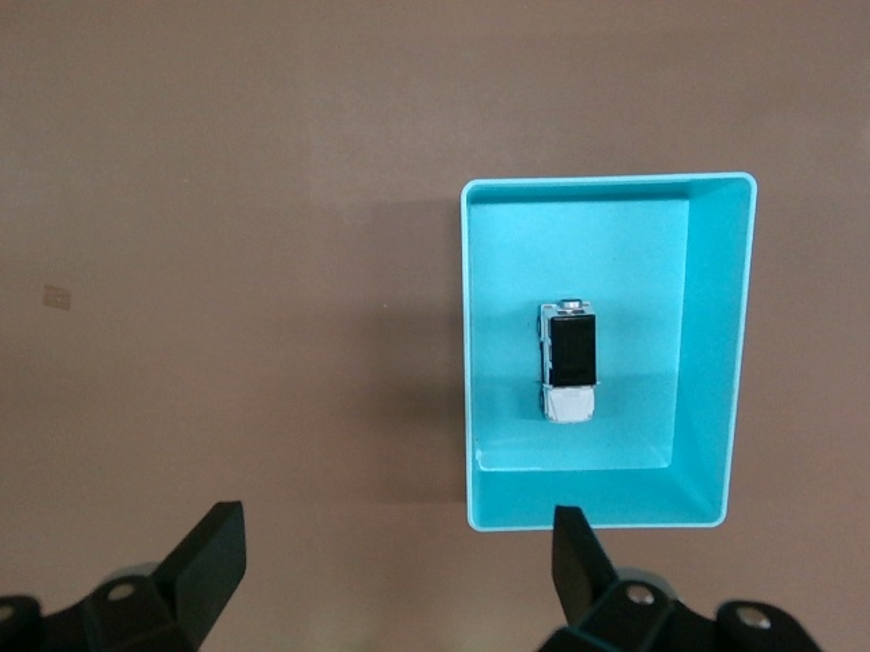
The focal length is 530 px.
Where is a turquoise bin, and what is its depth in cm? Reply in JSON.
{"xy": [647, 247], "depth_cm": 53.4}
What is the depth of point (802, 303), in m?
0.54
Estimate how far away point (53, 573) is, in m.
0.63
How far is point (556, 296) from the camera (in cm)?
54.8
